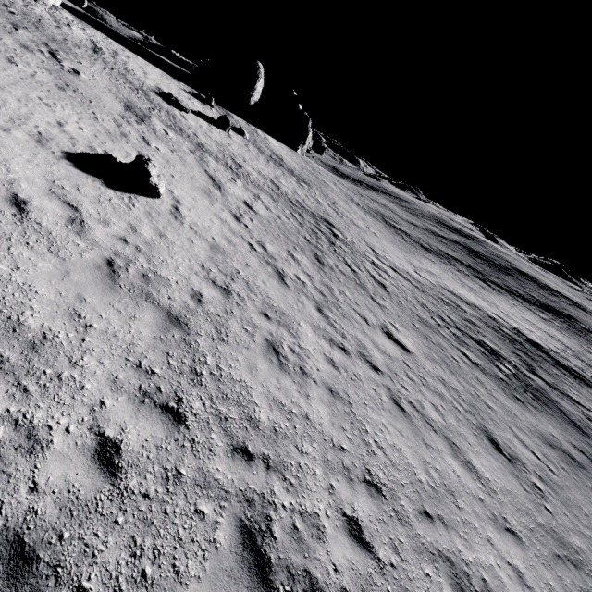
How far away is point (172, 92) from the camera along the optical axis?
2581 cm

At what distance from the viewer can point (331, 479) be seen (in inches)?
219

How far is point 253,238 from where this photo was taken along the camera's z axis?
41.3ft

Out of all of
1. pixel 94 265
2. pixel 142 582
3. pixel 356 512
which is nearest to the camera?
pixel 142 582

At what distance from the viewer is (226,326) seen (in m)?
7.23

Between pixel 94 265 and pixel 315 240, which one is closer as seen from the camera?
pixel 94 265

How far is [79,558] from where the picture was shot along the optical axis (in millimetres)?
3105

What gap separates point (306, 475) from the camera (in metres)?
5.33

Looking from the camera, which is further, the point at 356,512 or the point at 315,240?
the point at 315,240

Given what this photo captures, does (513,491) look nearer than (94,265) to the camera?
No

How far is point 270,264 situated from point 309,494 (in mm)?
8008

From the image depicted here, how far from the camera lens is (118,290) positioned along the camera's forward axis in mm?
6129

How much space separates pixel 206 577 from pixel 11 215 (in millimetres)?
7229

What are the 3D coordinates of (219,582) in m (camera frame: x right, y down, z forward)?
(-0.92, 3.46, 3.58)

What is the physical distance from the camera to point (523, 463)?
962cm

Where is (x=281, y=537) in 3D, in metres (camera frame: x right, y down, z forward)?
(-0.21, 3.53, 4.32)

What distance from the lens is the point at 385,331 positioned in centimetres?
1241

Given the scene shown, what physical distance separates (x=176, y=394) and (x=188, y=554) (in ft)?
7.30

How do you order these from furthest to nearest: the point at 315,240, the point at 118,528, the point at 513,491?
the point at 315,240 → the point at 513,491 → the point at 118,528

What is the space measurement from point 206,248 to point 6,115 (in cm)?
665

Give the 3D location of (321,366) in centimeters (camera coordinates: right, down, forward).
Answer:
(70, 195, 816)

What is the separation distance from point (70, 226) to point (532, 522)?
44.2 ft

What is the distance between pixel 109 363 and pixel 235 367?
2.35 m
